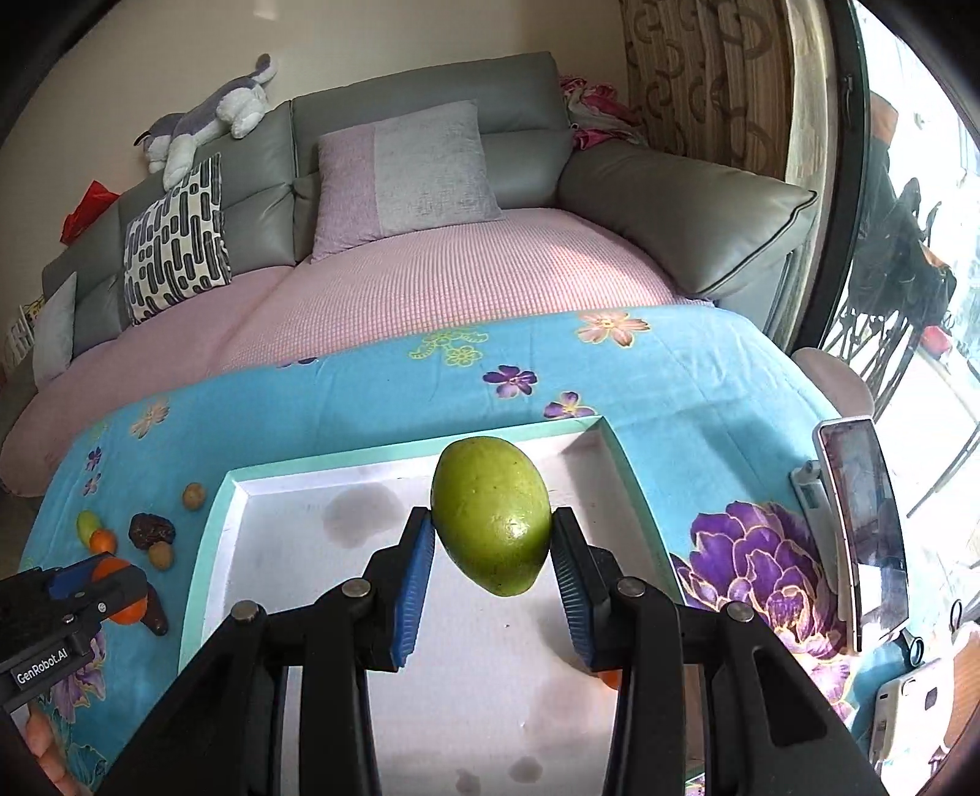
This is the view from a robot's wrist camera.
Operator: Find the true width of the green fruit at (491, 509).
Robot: 0.035 m
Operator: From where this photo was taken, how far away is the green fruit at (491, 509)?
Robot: 0.103 m
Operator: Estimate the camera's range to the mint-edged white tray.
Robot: 0.151 m
